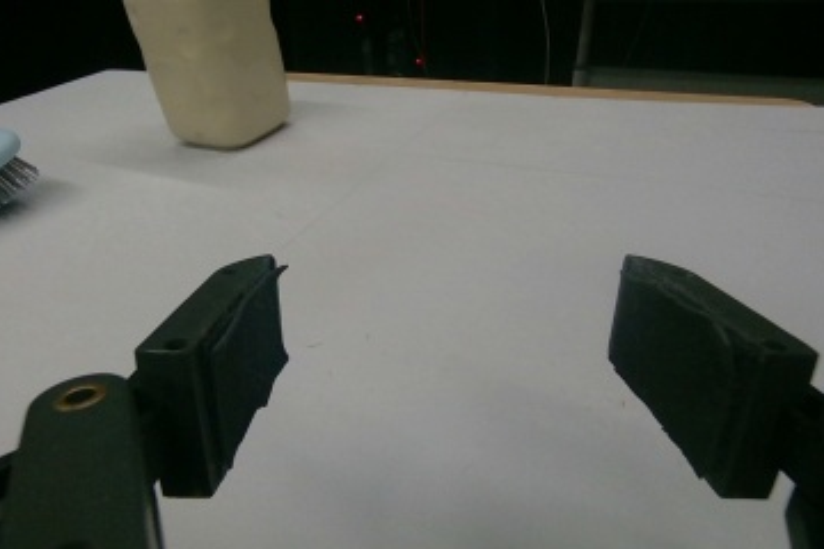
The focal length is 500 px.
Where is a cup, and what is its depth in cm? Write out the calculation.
Pixel: (214, 69)
Edge pixels: (152, 81), (281, 49)
Size in the image = √((281 − 152)² + (81 − 49)²) = 133 px
Real size ≈ 9.8 cm
Distance = focal length × real size / size in the image = 500 × 9.8 / 133 = 36.8 cm
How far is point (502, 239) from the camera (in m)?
0.254
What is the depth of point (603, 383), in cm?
17.5
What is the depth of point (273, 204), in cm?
30.3
